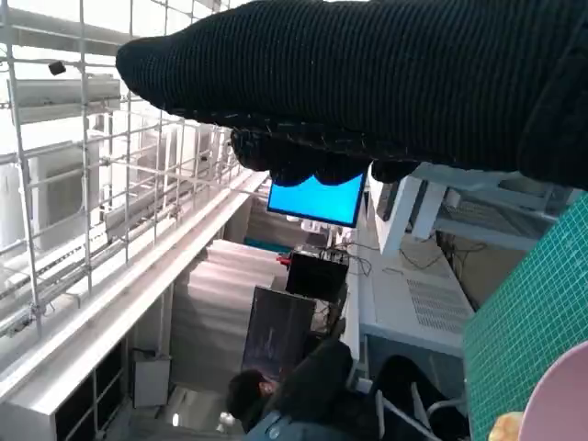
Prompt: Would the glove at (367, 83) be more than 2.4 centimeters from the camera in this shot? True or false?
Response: True

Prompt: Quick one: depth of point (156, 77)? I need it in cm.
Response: Point (156, 77) sits about 7.5 centimeters away.

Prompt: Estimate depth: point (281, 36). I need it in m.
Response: Around 0.063 meters.

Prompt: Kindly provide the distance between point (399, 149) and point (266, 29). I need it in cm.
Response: About 3.1 centimeters, straight-line.

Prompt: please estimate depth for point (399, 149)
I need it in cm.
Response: Point (399, 149) sits about 6.4 centimeters away.

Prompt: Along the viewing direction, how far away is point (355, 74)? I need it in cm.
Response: Somewhere near 6.0 centimeters.

